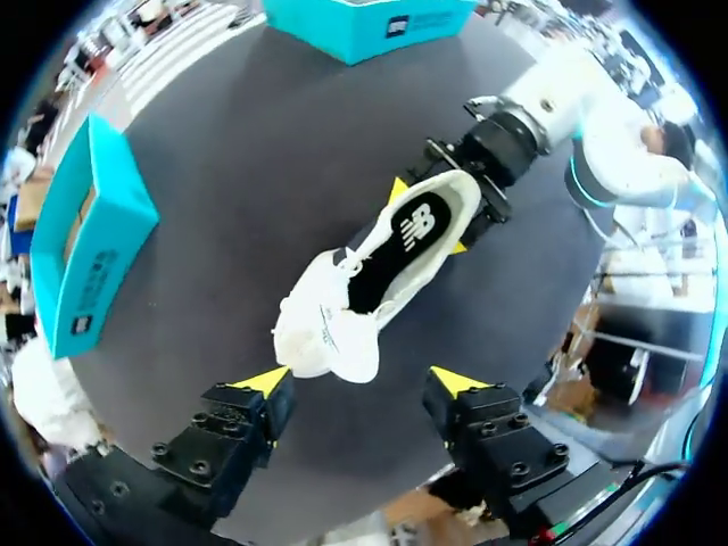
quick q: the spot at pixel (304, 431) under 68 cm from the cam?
Yes.
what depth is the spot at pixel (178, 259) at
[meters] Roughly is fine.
It's about 0.28 m away.
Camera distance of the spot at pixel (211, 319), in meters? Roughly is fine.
It's roughly 0.29 m from the lens.
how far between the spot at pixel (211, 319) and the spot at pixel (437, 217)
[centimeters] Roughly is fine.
I get 33 cm.
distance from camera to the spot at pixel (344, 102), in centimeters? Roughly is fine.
30 cm from the camera.
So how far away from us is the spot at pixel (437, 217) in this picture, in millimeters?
Estimated at 274 mm.
